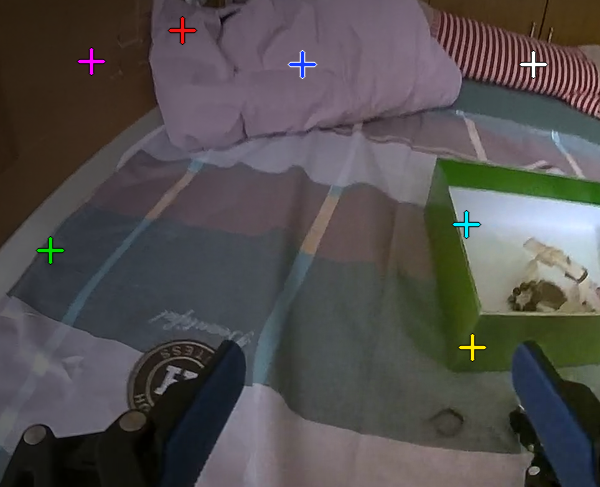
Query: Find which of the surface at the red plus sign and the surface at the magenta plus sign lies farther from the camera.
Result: the surface at the red plus sign
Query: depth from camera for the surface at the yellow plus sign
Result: ~23.6 cm
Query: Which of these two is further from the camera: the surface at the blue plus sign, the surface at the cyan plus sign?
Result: the surface at the blue plus sign
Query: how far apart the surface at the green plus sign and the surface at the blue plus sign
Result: ~42.7 cm
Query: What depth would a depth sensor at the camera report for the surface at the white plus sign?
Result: ~79.3 cm
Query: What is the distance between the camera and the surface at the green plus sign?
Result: ~36.7 cm
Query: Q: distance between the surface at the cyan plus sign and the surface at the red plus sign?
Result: ~48.8 cm
